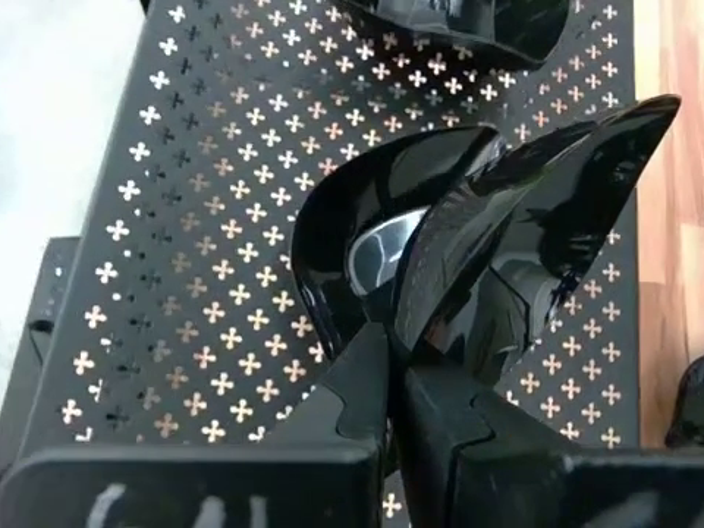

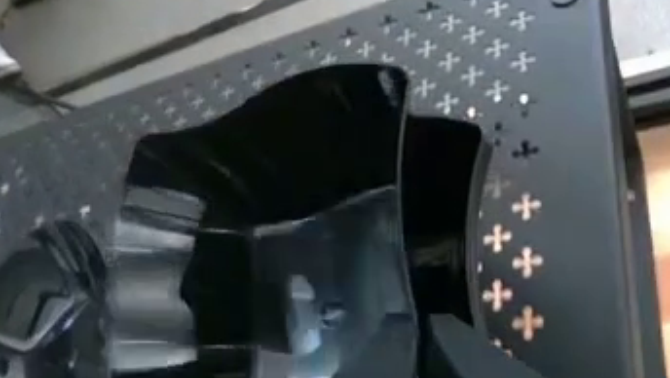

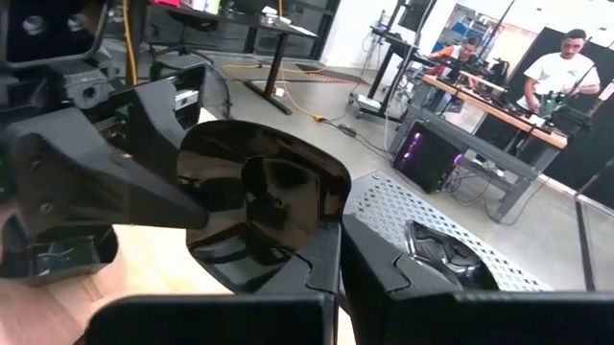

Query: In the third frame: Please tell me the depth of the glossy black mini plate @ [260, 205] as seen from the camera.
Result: roughly 13.7 cm
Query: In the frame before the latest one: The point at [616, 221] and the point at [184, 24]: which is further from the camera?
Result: the point at [184, 24]
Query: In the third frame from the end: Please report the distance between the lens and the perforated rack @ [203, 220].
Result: roughly 17.8 cm
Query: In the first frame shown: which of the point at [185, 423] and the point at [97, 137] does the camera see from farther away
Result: the point at [97, 137]
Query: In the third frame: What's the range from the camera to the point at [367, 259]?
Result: roughly 7.1 cm
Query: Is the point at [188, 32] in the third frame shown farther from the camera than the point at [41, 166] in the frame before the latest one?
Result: yes
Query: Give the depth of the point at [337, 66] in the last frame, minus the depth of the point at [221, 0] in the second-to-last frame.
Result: 298.7 cm
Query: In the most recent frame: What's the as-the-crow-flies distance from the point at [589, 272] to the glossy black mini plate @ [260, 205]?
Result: roughly 337.7 cm
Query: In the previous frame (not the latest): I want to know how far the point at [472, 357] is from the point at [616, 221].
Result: roughly 8.5 cm
